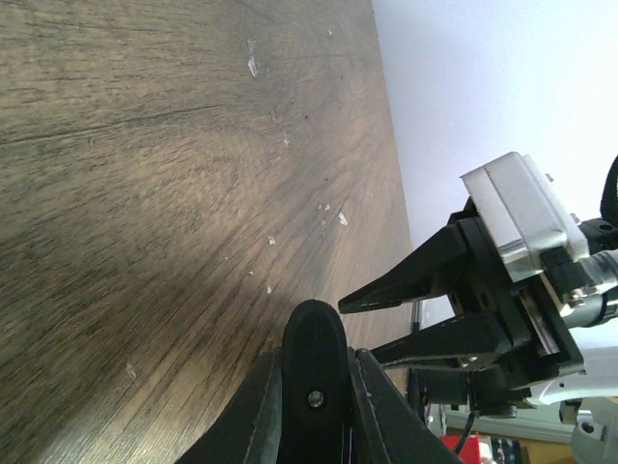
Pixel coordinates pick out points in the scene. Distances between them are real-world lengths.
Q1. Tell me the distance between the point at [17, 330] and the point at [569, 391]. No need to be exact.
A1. 0.54 m.

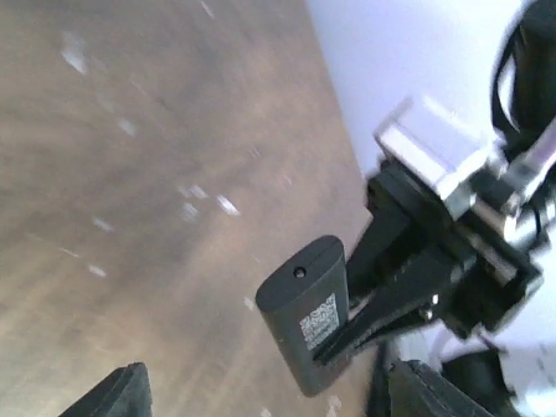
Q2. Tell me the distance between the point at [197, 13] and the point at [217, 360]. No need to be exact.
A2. 0.26 m.

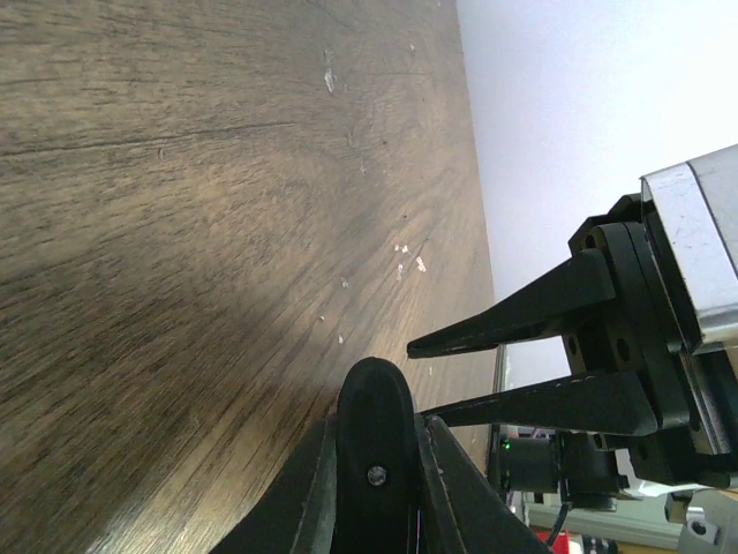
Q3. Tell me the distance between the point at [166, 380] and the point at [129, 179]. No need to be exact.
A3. 0.04 m.

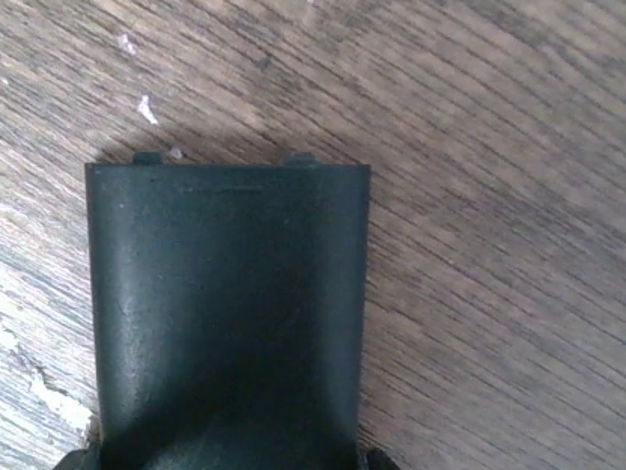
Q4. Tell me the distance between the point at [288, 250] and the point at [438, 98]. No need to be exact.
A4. 0.03 m.

